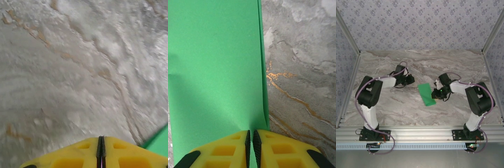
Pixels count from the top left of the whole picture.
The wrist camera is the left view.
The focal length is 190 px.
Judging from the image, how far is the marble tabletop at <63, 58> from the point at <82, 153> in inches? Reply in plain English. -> Around 2.1 in, point to point.
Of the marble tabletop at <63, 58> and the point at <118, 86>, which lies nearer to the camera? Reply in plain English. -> Looks like the marble tabletop at <63, 58>.
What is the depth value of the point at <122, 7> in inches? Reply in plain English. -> The camera is 4.9 in from the point at <122, 7>.
